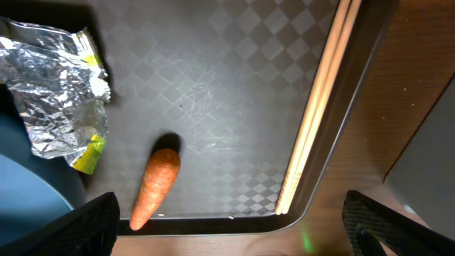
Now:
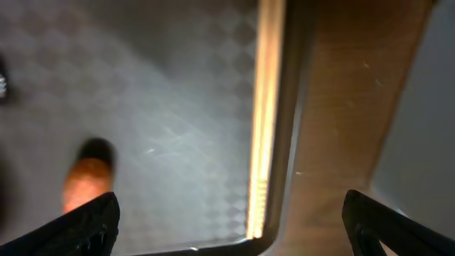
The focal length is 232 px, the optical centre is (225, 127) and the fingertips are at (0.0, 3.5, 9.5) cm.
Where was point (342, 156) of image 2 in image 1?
[367, 157]
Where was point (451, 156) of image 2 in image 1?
out of view
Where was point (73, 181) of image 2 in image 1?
[153, 165]
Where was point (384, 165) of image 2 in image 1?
[402, 168]
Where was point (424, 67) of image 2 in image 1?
out of view
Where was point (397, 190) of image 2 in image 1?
[409, 189]
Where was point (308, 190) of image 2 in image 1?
[333, 181]
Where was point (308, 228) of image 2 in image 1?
[325, 209]
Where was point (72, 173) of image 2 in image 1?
[151, 158]
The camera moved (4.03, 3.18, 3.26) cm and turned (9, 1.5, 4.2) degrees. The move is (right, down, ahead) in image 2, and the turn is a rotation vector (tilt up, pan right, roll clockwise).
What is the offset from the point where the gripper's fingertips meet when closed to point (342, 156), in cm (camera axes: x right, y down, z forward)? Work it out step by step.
In image 1: (367, 157)
Lens distortion: small
Corrected for the turn = (367, 157) rotated by (-9, -1.5, -4.2) degrees = (366, 184)
Shift in y = 184 - 156 = 28 px
Pixels from centre = 184 - 127 = 57 px
Depth = (focal length × move down - pixels from centre × move ahead) / shift = (232 × 3.18 - 57 × 3.26) / 28 = (737.76 - 185.82) / 28 = 551.94 / 28 = 19.7 cm
Right of the camera = (x - centre x) × depth / focal length = (342 - 225) × 19.7 / 232 = 9.9 cm
Down from the camera = (y - centre y) × depth / focal length = (156 - 127) × 19.7 / 232 = 2.5 cm
Offset = (right, down, depth) - fingertips = (9.9, 2.5, 19.7) - (0.0, 3.5, 9.5) = (9.9, -1.0, 10.2) cm
Between the fingers? no
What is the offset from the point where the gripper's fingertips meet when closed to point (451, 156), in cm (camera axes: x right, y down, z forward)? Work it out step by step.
In image 1: out of view, so can't triangulate
Depth by eye ≈ 14.3 cm
Right of the camera ≈ 14.1 cm
Down from the camera ≈ 1.9 cm
Offset = (right, down, depth) - fingertips = (14.1, 1.9, 14.3) - (0.0, 3.5, 9.5) = (14.1, -1.6, 4.8) cm
Between the fingers? no
